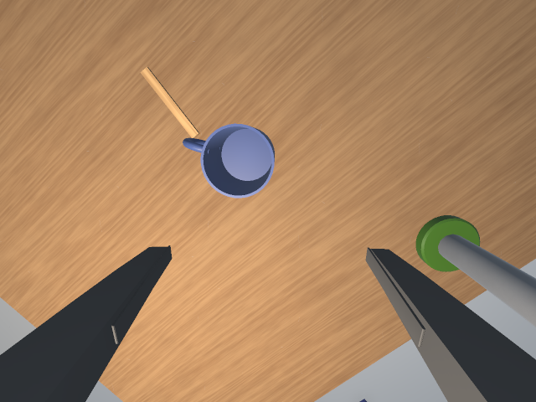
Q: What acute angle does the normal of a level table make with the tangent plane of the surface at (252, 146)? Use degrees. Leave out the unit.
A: 90
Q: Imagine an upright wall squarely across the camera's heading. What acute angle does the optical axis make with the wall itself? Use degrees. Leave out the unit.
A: 13
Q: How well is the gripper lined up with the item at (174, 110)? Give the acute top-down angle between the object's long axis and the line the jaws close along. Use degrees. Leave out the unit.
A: 53
